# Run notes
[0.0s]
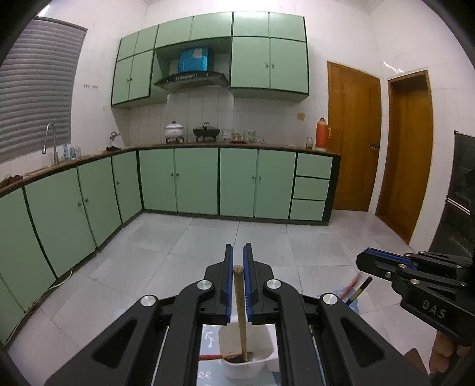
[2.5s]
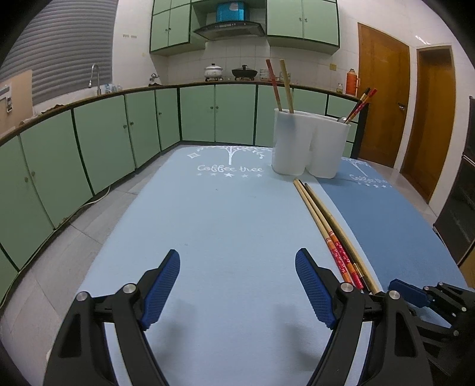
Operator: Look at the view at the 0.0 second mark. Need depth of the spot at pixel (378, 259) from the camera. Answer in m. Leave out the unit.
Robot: 0.12
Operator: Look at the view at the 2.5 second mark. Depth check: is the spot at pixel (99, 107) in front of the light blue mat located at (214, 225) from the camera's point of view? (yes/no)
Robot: no
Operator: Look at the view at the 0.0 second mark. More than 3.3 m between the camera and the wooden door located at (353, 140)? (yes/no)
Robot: no
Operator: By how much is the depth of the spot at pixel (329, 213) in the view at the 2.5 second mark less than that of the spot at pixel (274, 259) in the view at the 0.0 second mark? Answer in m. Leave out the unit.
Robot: 1.07
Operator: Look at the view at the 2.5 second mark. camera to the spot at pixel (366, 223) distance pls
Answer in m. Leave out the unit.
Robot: 0.23
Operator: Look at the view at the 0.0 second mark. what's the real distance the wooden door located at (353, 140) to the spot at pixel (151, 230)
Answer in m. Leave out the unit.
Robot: 2.62
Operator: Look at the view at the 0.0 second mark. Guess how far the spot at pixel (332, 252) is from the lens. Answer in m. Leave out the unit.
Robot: 1.38
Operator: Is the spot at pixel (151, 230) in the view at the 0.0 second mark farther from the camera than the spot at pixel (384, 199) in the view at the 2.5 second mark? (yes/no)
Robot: yes
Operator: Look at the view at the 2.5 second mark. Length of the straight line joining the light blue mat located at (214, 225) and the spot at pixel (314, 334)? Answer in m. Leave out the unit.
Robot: 0.16
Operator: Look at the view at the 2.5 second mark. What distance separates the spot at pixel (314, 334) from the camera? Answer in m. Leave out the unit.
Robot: 0.11
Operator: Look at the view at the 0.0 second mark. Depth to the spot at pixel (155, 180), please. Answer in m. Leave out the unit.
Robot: 1.84
